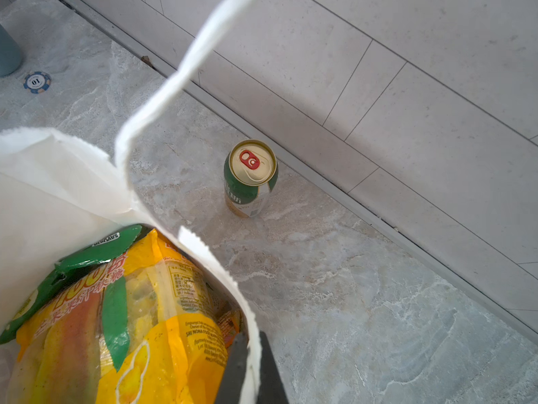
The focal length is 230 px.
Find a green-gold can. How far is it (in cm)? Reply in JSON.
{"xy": [252, 164], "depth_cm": 25.7}
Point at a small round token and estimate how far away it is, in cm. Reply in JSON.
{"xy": [37, 80], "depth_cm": 38.9}
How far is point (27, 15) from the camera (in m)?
0.42
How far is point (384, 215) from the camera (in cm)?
38.5
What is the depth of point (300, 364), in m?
0.32
